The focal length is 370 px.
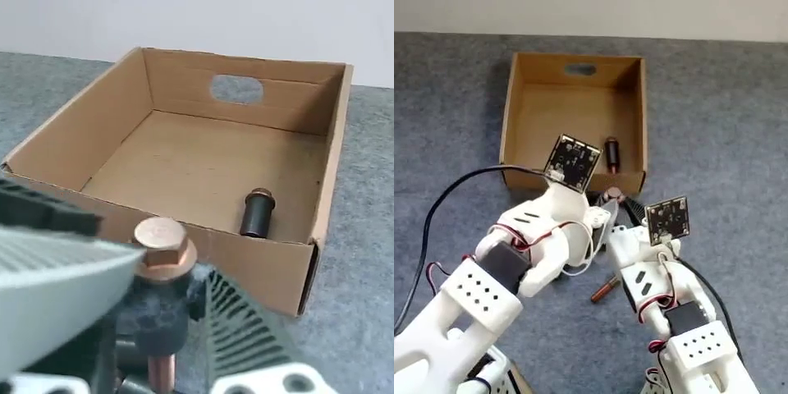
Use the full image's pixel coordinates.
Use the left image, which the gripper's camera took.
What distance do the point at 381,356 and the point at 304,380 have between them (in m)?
0.145

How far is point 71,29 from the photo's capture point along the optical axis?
0.471 metres

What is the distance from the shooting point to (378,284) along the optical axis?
22.3cm

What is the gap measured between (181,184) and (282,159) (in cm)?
9.0

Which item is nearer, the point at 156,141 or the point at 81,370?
the point at 81,370

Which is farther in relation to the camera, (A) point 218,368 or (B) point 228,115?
(B) point 228,115

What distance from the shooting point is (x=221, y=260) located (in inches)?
7.40

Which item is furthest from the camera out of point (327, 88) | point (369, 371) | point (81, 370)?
point (327, 88)

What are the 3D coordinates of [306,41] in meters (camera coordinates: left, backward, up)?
(-0.112, -0.379, 0.159)

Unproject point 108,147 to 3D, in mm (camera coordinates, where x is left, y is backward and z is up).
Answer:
(79, -332, 44)

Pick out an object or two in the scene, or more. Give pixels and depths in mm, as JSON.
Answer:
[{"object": "black sleeve", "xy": [152, 316], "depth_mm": 102}, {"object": "copper bolt", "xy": [161, 239], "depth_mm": 96}]

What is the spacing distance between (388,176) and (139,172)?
20.4 centimetres

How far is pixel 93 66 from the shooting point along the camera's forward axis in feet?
1.663

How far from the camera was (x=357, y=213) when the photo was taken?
0.268 metres

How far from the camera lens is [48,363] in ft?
0.252

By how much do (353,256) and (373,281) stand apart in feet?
0.067

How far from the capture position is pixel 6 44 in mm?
525

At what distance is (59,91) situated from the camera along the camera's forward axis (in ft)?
1.500
